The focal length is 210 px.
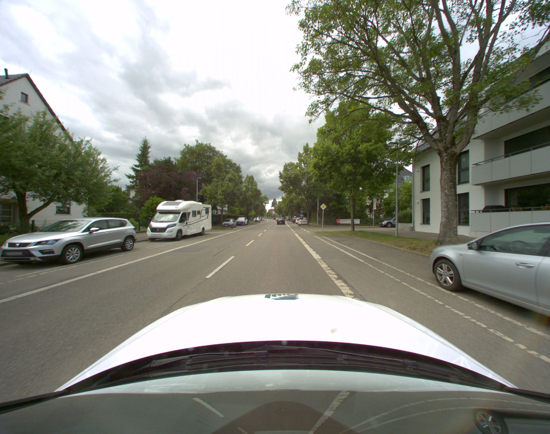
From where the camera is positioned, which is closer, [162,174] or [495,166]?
[495,166]

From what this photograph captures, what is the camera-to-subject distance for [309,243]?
11.9 meters

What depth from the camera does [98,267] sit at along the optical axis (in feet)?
21.2

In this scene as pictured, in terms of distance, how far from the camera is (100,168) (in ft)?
48.7

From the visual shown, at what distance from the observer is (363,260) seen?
23.2ft

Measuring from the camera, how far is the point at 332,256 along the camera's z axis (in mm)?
8002

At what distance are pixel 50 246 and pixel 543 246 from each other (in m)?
11.5

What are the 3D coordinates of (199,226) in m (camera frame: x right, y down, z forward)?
(-6.77, 0.86, 17.58)

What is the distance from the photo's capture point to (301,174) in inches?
1218

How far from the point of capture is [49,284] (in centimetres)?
485

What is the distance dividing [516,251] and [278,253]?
6742mm

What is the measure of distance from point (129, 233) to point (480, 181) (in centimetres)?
1937

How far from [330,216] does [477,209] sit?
1107 inches

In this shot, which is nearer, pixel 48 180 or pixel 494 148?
pixel 48 180

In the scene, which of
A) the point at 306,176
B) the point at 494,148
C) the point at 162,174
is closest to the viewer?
the point at 494,148

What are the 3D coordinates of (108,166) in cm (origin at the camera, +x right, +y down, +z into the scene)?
(-1290, -366, 1559)

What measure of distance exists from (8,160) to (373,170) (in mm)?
21866

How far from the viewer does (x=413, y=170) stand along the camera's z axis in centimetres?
1917

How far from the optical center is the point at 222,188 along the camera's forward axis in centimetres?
2729

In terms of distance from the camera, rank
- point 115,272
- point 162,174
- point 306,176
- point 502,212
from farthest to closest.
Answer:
1. point 306,176
2. point 162,174
3. point 502,212
4. point 115,272

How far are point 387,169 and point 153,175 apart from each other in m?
26.9

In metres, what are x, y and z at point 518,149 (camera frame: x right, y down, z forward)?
(13.37, -3.64, 11.49)

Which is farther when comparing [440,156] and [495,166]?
[495,166]
